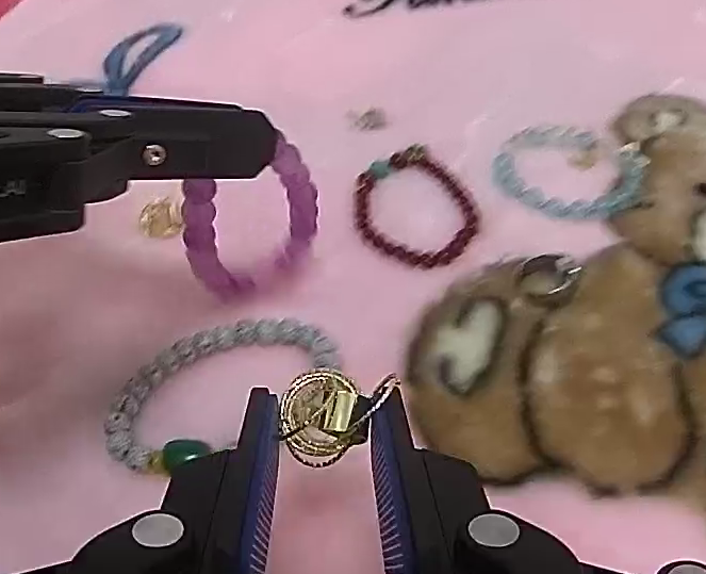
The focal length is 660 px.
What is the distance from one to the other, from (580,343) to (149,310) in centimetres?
15.2

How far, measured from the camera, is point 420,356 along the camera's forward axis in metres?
0.206

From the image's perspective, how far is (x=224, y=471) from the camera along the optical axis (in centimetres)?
10.0

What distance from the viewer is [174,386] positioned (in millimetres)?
206

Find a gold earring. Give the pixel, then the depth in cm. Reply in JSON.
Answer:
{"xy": [321, 419], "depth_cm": 14.2}

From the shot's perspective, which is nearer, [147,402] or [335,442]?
[335,442]

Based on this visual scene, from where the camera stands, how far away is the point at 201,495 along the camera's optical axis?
3.67 inches

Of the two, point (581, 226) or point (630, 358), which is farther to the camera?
point (581, 226)

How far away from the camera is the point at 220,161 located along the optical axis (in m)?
0.161

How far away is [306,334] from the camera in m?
0.218

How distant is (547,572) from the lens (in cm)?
7.1

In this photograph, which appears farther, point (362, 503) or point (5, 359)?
point (5, 359)

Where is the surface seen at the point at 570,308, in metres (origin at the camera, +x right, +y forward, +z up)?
(0.071, 0.206, -0.007)

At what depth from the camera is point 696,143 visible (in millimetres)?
258

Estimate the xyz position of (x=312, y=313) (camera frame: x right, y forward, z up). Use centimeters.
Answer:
(-1.4, 22.7, -0.9)

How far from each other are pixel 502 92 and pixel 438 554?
0.886 feet

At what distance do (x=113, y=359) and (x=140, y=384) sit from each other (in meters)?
0.021

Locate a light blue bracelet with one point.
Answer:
(560,174)

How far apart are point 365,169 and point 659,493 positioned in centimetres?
18.2

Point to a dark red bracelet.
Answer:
(416, 222)

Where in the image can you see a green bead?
(183,454)
